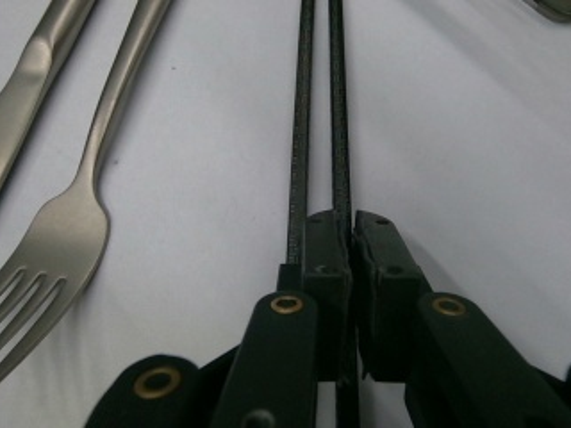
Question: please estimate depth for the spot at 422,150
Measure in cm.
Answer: About 11.7 cm.

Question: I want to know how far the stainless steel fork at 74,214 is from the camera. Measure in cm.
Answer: About 11.5 cm.

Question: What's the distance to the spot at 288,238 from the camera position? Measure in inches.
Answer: About 4.3 in.

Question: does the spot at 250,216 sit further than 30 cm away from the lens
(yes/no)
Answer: No.

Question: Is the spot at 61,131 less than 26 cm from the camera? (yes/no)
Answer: Yes.

